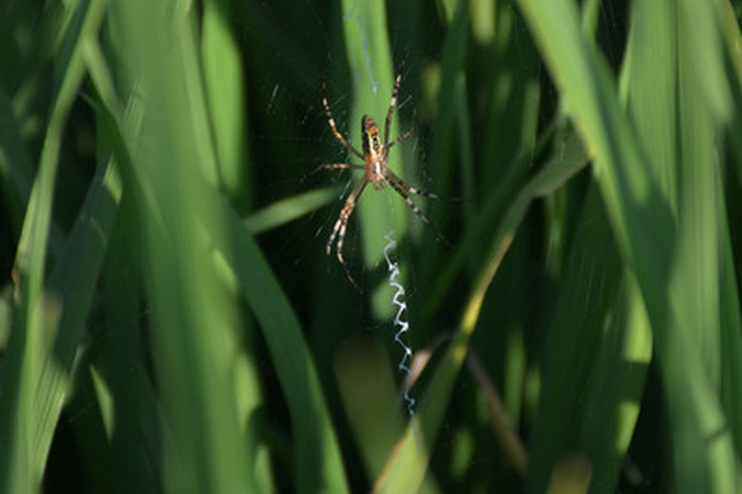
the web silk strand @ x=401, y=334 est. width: 3 millimeters
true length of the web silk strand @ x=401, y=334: 45 millimeters
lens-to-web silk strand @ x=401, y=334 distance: 286 millimeters
